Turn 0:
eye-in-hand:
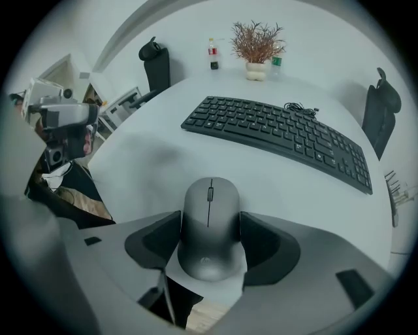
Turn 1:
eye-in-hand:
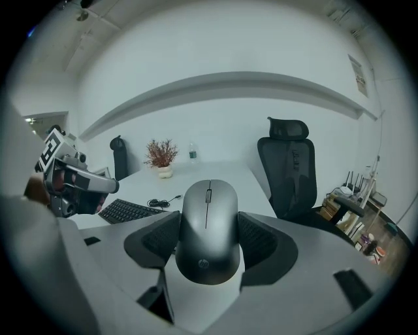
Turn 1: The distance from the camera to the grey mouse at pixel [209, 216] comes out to 8.4 cm.
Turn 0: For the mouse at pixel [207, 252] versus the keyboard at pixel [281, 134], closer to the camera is the mouse.
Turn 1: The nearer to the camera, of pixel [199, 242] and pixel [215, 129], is pixel [199, 242].
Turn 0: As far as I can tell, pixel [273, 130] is 13.8 cm from the camera.
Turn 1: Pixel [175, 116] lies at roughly 85.1 cm from the camera.
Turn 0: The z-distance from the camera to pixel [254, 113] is 16.6 cm.
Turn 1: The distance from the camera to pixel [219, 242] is 7.4 cm.
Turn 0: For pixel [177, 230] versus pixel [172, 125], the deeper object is pixel [172, 125].
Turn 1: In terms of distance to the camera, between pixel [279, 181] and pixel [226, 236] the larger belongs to pixel [279, 181].
